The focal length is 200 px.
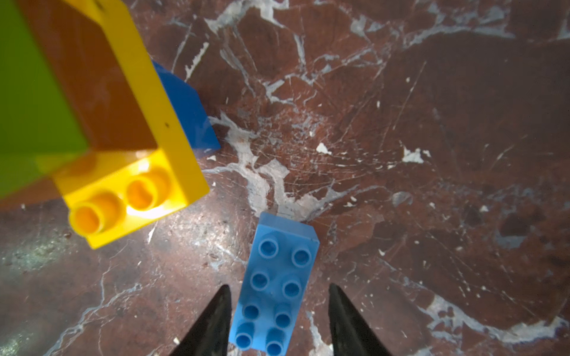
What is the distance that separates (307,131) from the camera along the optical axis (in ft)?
0.358

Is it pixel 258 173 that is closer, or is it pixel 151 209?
pixel 151 209

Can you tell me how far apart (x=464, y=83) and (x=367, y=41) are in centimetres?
5.5

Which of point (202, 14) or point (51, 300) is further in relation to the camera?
point (51, 300)

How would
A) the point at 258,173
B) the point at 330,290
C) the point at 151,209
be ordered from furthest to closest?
the point at 258,173 → the point at 330,290 → the point at 151,209

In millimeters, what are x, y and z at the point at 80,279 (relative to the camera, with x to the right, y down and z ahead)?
(-121, 57, 122)

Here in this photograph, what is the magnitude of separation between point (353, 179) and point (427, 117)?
0.163 ft

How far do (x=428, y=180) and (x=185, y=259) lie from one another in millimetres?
147

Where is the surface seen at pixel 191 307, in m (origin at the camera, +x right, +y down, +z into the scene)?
(-0.054, 0.074, 0.124)

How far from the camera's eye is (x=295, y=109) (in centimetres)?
10.8

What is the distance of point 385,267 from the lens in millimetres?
120

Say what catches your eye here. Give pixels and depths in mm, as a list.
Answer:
- long blue brick (283, 253): 97 mm

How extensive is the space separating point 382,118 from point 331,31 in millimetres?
50

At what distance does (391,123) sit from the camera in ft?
0.355

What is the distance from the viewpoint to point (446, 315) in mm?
124

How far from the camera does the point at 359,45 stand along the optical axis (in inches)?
4.05

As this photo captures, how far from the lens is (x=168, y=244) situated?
0.118 m

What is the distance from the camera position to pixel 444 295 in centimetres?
12.2
